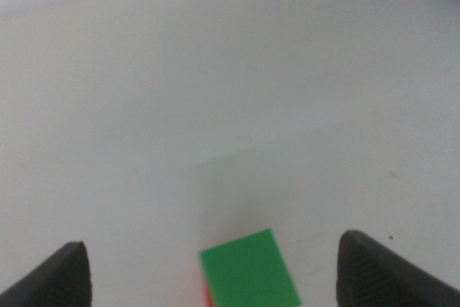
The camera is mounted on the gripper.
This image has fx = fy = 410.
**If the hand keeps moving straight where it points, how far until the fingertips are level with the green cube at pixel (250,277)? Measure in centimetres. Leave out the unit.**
9.4

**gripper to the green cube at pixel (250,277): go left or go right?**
right

